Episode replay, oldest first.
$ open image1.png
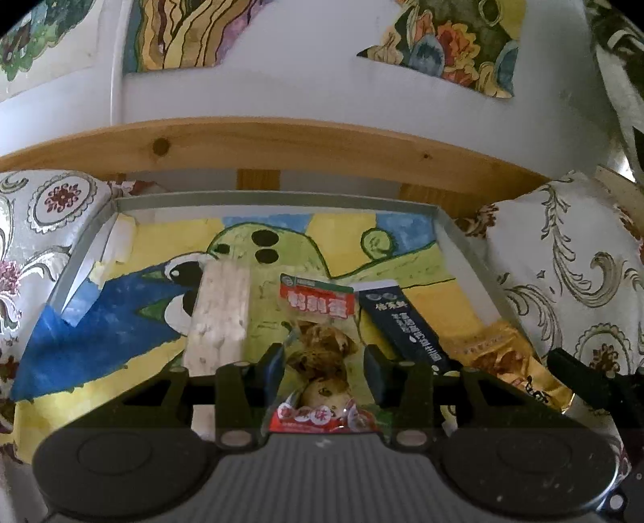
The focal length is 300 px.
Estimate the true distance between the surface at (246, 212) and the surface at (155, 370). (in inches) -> 6.8 inches
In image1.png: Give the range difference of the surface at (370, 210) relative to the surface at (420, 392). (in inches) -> 9.1 inches
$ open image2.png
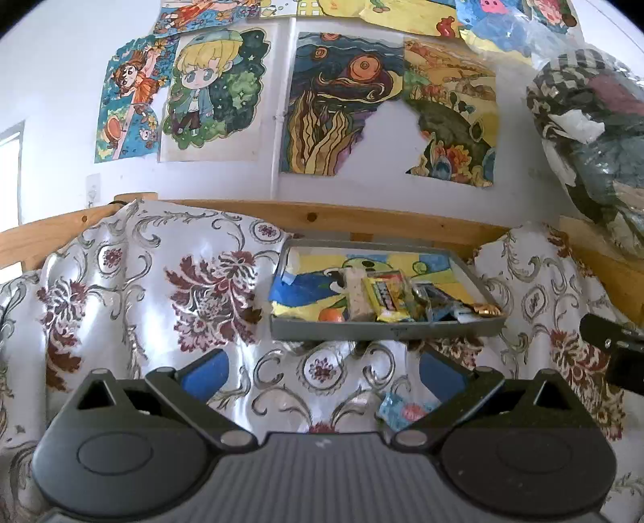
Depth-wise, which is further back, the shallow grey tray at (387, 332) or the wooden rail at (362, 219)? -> the wooden rail
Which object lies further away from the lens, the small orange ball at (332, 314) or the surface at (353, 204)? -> the surface at (353, 204)
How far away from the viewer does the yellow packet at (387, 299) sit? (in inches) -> 16.4 inches
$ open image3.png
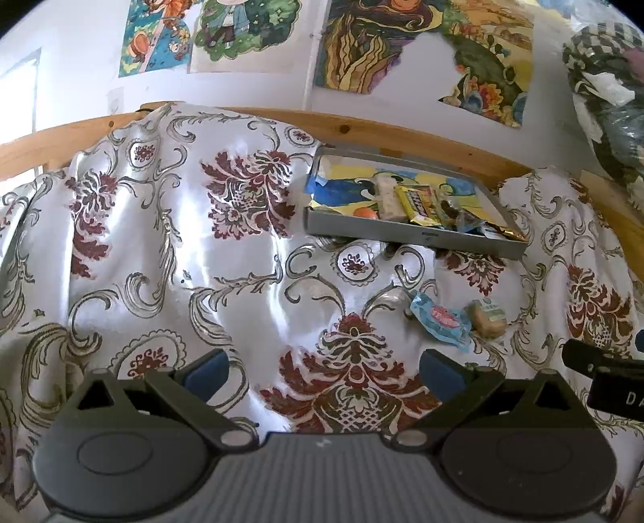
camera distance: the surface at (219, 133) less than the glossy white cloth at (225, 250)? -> no
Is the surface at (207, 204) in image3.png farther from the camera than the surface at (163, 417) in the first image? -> yes
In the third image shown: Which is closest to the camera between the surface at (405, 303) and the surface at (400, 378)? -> the surface at (400, 378)
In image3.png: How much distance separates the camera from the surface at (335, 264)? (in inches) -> 14.4 inches
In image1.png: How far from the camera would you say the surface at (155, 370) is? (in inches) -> 6.7 inches
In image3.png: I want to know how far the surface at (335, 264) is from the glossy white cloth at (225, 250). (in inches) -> 5.2 inches
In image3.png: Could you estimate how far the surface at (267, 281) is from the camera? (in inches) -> 12.6 inches
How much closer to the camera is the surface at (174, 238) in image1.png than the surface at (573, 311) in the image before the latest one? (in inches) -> 3.6 inches
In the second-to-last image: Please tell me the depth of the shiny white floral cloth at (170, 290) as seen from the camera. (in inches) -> 14.3 inches
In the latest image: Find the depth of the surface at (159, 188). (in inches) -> 12.5 inches
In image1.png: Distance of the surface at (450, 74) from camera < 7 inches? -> no
